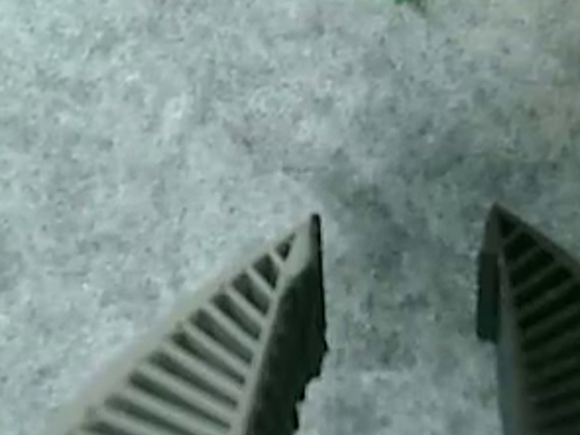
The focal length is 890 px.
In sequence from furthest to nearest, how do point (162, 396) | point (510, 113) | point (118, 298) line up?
point (118, 298) > point (510, 113) > point (162, 396)

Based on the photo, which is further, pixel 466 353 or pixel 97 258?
pixel 97 258

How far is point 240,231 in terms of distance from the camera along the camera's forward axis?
157 mm

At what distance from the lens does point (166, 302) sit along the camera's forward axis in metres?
0.162

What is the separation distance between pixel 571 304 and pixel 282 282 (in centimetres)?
3.6

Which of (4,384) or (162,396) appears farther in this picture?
(4,384)

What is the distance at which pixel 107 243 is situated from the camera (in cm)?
16.7

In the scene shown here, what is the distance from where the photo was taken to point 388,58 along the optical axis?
14.8cm

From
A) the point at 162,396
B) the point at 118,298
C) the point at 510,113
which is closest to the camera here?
the point at 162,396

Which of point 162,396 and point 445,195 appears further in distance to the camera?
point 445,195

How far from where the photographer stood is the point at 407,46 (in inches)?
5.78

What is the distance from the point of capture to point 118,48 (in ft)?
0.552

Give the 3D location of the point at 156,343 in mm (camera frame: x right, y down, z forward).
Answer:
(-15, 14, 104)

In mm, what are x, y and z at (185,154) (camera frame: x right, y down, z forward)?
(-18, -11, 162)

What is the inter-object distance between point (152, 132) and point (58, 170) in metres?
0.020

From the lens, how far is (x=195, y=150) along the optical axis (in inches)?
6.34

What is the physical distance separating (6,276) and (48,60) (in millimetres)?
41

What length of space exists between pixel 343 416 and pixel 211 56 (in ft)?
0.218

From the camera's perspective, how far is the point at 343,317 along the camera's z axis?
149 mm

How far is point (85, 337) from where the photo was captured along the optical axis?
16.8 centimetres

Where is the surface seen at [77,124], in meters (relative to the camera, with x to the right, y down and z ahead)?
(-0.039, -0.017, 0.171)

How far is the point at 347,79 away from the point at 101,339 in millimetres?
64

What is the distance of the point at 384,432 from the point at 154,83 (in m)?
0.074
